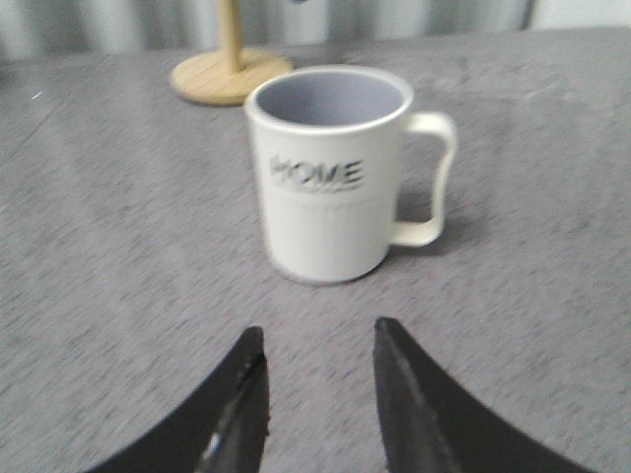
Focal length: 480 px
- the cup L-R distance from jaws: 0.2 inches to the right.
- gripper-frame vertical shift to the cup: 0.5 inches up.
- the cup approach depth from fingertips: 5.0 inches.
